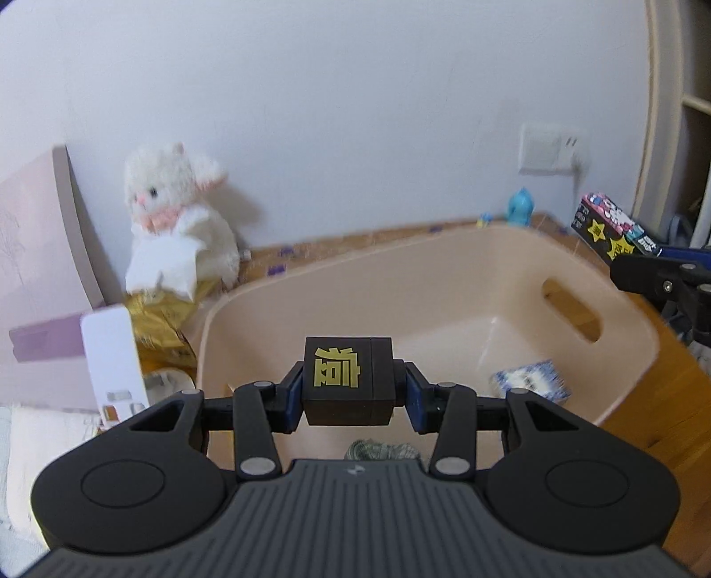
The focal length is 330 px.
The point at (537, 277) is how far from the camera? Report lengths in inches. Tell me briefly.
Approximately 11.1in.
Report the depth value at the beige plastic bin seen at (312, 283). Report lengths in inches. Tell me briefly. (Use "unknown" if it's out of view.)
Somewhere near 10.4in.
Find a blue-and-white packet. Give the pixel, then the depth in inches. (Use "unknown" if it's out of view.)
(532, 380), 10.0in
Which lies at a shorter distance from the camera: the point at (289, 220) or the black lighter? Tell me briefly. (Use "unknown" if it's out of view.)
unknown
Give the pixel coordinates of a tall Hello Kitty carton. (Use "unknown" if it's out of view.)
unknown
Estimate the distance between the camera and the point at (333, 344). Report lengths in inches. Tell me briefly.
Approximately 5.5in.
At which pixel can you see a white plush cat, and how far away, in inches? (Use "unknown" if it's out of view.)
(178, 213), 14.7in
